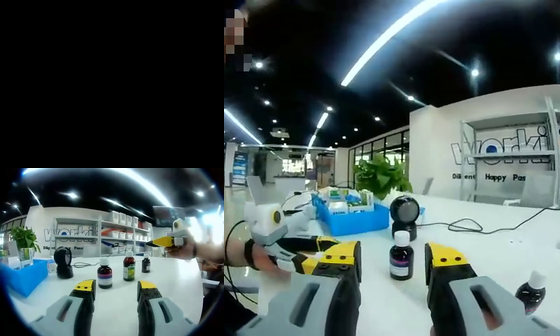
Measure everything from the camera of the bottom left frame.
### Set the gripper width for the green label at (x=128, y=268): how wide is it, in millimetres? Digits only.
44

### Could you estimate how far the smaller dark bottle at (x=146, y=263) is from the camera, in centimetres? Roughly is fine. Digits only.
35

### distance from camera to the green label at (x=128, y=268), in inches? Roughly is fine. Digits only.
11

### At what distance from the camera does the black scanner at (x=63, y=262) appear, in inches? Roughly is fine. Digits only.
10

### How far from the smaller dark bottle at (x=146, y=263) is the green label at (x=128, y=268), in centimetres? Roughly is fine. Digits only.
14

